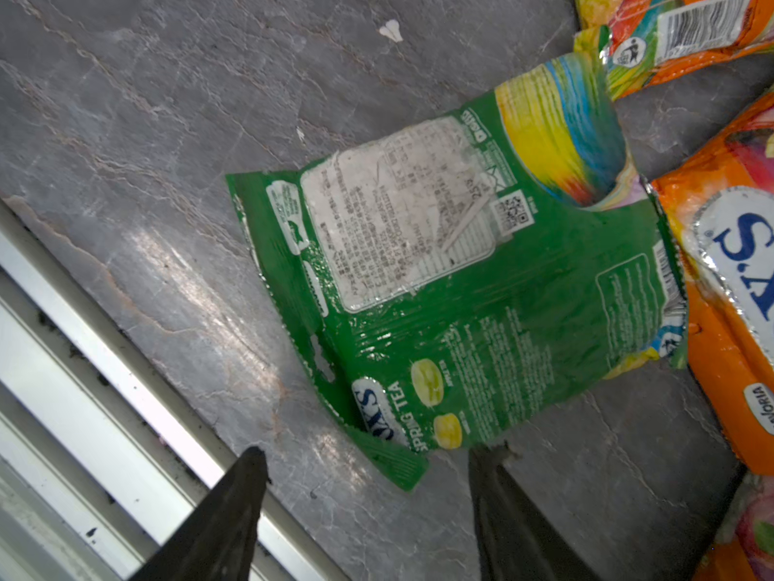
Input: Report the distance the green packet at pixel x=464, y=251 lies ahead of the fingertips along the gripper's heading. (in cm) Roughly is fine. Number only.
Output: 4
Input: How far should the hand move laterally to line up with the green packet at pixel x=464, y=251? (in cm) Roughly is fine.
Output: right by 4
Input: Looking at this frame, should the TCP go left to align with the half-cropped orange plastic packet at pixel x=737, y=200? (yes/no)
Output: no
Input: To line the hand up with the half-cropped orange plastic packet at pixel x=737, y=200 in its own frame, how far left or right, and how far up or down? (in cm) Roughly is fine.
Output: right by 15 and up by 6
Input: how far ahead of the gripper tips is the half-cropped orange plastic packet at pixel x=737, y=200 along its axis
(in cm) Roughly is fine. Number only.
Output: 6
